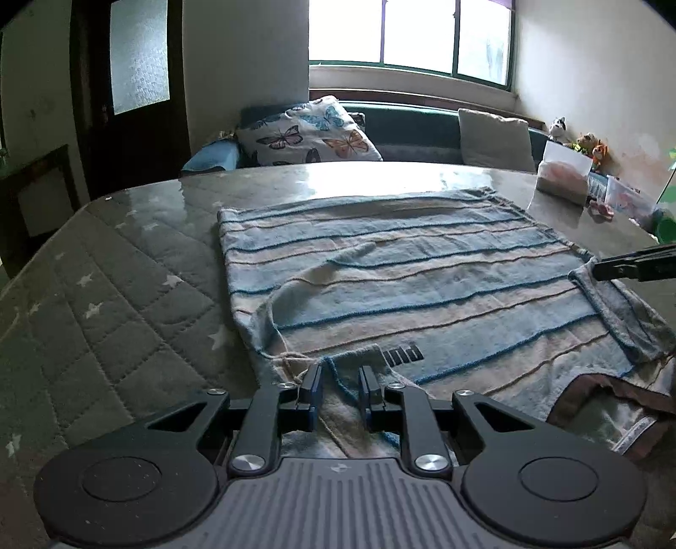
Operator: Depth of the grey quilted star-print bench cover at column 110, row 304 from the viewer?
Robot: about 9.0 in
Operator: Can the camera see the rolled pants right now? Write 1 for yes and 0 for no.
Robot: 0
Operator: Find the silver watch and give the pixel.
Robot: not in this picture
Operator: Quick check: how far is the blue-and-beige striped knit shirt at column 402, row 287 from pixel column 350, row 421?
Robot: about 5.1 in
